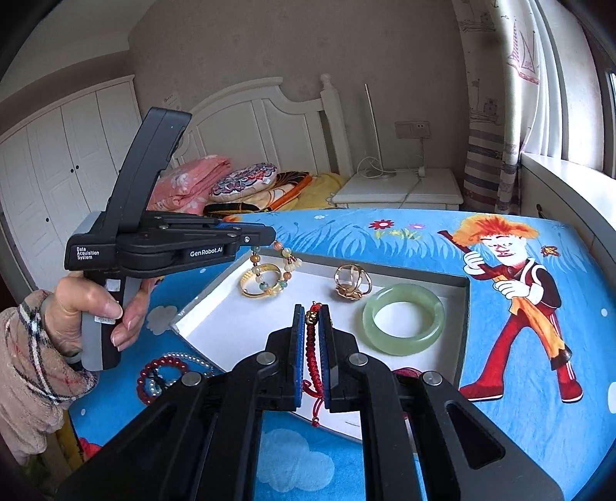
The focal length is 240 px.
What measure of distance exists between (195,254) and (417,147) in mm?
1180

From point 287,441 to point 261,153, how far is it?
4.840 feet

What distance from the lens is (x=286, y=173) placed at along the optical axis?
1249mm

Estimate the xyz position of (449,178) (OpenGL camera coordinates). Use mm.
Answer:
(612, 333, -873)

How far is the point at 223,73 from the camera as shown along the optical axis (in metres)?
1.14

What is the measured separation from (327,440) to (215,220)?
21.5 cm

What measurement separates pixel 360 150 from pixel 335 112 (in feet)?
0.77

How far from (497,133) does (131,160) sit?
36.85 inches

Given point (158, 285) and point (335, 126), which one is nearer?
point (158, 285)

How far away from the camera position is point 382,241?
13.29 inches

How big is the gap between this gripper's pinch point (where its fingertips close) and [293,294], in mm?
156

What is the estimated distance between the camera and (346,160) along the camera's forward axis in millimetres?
1176

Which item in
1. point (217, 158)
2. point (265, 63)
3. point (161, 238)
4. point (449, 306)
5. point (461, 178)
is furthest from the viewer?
point (217, 158)

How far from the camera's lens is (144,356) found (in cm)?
24.1

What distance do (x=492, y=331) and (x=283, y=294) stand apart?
240 mm

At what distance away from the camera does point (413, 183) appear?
0.89 metres

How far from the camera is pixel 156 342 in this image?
26.2cm

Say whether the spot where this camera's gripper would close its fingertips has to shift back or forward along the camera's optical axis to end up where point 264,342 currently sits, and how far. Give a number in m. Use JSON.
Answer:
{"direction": "forward", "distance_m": 0.102}

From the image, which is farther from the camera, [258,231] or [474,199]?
[474,199]

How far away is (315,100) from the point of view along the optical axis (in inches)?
41.17

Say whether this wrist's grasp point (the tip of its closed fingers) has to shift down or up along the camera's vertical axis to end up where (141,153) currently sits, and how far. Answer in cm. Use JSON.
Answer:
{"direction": "up", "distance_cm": 9.1}

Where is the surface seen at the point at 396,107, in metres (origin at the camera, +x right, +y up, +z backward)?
(0.417, 0.705, -0.929)

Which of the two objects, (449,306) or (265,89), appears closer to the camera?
(449,306)

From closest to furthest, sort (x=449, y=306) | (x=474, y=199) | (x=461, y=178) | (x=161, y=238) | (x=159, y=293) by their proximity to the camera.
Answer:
(x=161, y=238) < (x=449, y=306) < (x=159, y=293) < (x=474, y=199) < (x=461, y=178)

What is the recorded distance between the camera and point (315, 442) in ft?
0.45

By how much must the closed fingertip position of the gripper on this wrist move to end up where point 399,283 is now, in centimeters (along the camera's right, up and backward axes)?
(8.9, 0.7, -9.8)

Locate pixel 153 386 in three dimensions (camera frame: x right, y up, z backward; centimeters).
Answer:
(-17.2, -14.5, -19.0)
